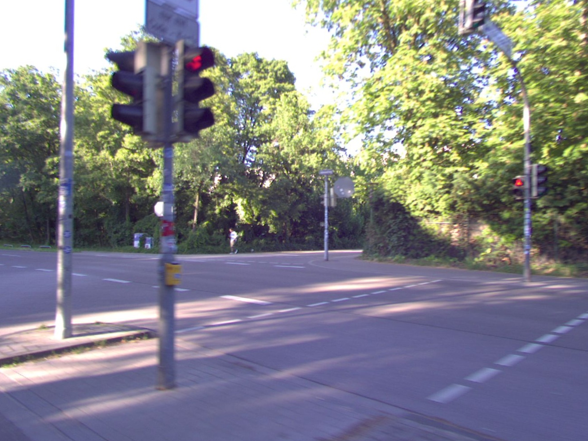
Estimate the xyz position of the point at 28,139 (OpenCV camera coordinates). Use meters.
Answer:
(-22.49, -6.70, 38.92)

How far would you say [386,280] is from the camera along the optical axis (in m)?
13.1

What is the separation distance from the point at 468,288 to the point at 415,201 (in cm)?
676

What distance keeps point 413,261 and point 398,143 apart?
6.27 m

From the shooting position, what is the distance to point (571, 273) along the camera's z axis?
533 inches

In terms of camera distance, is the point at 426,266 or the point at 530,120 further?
the point at 426,266

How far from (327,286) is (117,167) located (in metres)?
28.5

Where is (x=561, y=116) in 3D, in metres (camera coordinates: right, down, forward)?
(8.70, -3.26, 14.21)

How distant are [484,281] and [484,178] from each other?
15.7 feet

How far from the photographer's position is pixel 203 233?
30.9 metres

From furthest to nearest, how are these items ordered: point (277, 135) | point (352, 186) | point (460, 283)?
point (277, 135) → point (352, 186) → point (460, 283)

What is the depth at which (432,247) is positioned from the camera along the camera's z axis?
2099cm

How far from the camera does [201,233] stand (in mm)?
30759

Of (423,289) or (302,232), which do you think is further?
(302,232)

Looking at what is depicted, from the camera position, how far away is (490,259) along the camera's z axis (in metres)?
15.8

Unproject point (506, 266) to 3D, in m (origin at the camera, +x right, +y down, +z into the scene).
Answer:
(7.48, 1.56, 15.50)

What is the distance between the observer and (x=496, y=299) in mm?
9489

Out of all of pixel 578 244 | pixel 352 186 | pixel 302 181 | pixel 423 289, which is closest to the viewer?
pixel 423 289

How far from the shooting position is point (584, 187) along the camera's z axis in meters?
13.8

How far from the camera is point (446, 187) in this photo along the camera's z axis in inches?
641

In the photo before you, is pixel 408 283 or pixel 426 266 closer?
pixel 408 283

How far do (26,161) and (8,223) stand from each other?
520 inches

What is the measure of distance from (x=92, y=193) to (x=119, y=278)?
2185 cm
